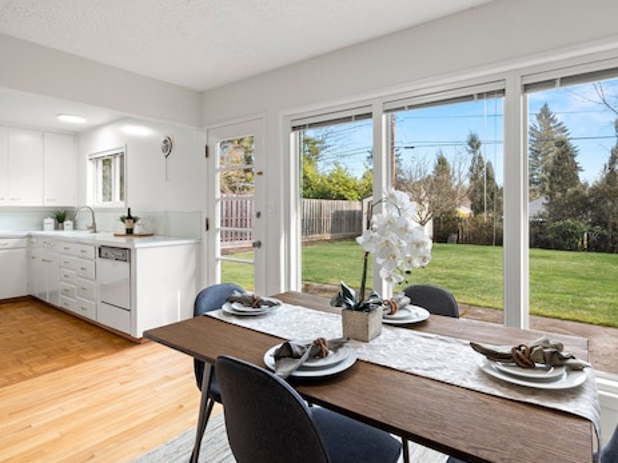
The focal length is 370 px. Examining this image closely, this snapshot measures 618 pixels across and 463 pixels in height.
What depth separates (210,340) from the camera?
1405mm

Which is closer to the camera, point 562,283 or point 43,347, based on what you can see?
point 562,283

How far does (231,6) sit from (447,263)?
211cm

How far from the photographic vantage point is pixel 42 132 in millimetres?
5486

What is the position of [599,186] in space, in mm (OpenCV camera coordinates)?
(1571, -246, 1880)

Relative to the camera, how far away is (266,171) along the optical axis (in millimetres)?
3376

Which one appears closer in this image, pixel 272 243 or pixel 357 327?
pixel 357 327

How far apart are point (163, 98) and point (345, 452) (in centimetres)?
350

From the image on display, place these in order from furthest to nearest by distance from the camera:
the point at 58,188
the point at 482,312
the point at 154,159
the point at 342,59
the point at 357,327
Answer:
the point at 58,188, the point at 154,159, the point at 342,59, the point at 482,312, the point at 357,327

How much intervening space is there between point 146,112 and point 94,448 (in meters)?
2.68

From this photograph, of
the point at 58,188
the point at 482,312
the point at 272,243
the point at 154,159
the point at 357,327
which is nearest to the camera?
the point at 357,327

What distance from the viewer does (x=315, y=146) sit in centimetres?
316

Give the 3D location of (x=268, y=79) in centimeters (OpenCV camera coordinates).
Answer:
(-34, -136, 331)

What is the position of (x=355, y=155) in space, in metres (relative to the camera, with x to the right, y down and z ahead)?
(0.38, -0.60, 2.90)

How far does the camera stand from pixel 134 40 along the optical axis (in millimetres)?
2775

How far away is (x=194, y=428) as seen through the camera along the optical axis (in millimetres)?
2265

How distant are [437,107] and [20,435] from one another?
123 inches

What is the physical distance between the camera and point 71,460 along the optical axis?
2.03 meters

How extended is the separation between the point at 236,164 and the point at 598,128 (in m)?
2.88

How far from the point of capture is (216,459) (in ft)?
6.51

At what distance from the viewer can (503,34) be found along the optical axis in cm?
203

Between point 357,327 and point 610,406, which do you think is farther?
point 610,406

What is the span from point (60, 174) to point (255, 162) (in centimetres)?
378
